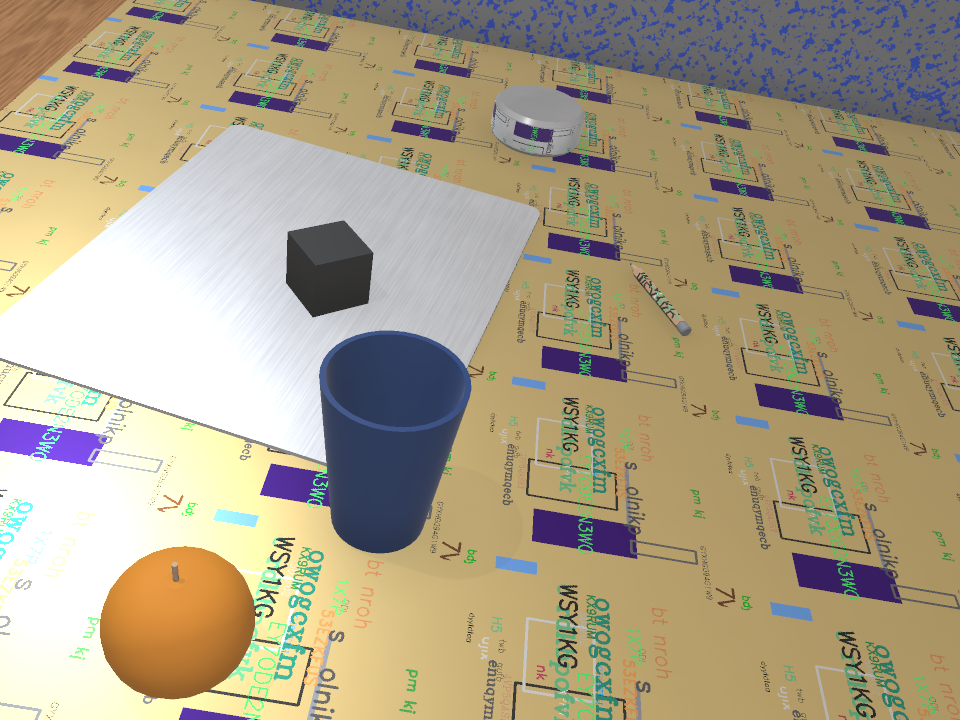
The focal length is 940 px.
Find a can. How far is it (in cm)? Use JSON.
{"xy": [537, 120], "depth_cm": 84.4}
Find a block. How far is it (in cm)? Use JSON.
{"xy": [328, 268], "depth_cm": 61.2}
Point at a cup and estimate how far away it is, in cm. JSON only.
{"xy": [383, 459], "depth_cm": 43.3}
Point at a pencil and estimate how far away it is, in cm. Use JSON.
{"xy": [661, 301], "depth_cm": 70.3}
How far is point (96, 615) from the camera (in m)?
0.44
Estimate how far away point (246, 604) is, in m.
0.41
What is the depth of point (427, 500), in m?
0.47
